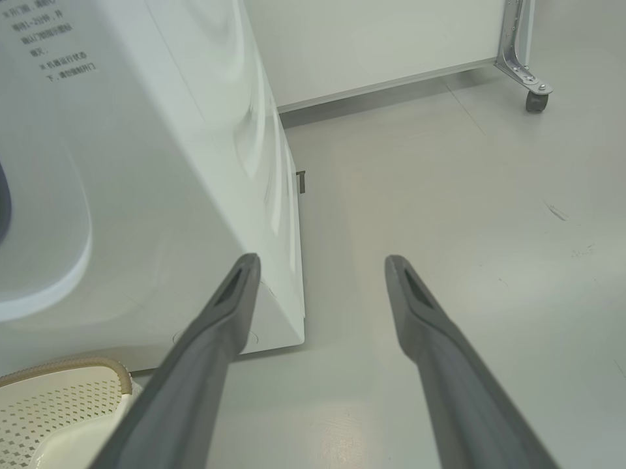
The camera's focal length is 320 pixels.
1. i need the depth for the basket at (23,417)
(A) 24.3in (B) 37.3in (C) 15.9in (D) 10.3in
(C)
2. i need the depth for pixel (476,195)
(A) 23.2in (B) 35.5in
(A)
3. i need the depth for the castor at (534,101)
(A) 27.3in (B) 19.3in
(A)
